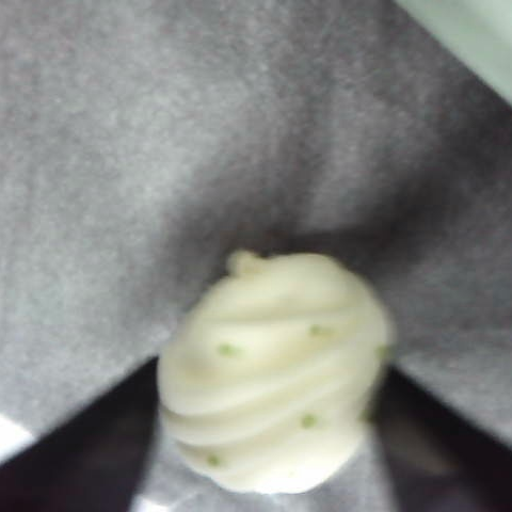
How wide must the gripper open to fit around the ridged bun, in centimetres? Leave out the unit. 4.4
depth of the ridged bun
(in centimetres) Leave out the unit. 9.2
